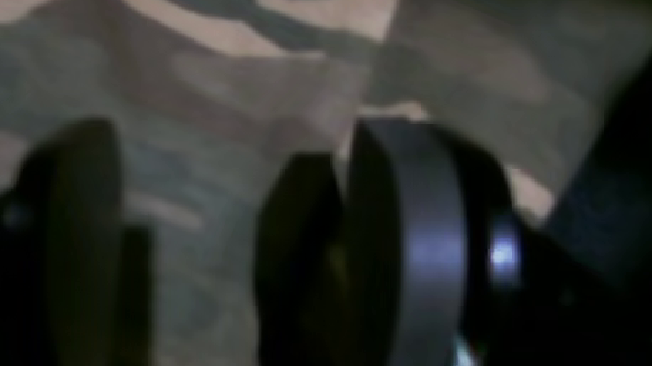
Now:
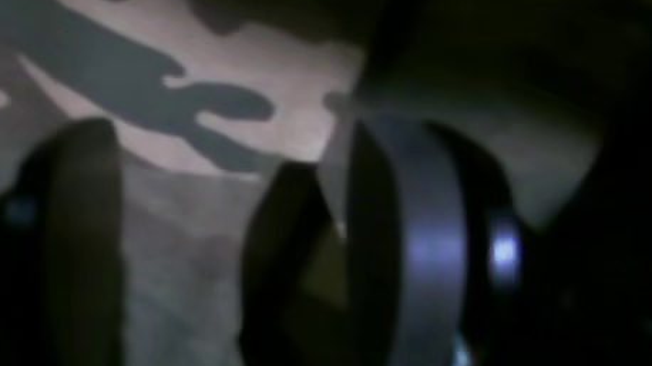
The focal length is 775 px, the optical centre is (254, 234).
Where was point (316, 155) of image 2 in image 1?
[381, 30]
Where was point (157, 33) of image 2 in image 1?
out of view
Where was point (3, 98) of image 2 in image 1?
out of view
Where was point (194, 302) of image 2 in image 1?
[263, 187]
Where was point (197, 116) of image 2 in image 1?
out of view
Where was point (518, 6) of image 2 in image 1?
out of view
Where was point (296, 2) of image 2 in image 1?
out of view
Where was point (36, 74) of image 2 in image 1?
out of view
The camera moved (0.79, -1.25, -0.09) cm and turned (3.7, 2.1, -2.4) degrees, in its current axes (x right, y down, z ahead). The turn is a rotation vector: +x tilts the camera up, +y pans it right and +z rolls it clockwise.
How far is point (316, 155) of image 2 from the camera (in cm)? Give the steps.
In image 1: (381, 30)
Lens distortion: small
Without the rotation = (381, 30) rotated by (-3.7, -2.1, 2.4) degrees = (358, 88)
Disparity in y = 88 - 155 = -67 px
Pixels from centre = 88 - 234 = -146 px
Depth = (focal length * move down - pixels from centre * move ahead) / disparity = (775 * (-1.25) - (-146) * (-0.09)) / (-67) = (-968.75 - 13.14) / (-67) = -981.89 / (-67) = 14.7 cm
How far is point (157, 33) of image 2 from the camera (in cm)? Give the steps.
In image 1: out of view, so can't triangulate
Estimated depth ~ 15.2 cm
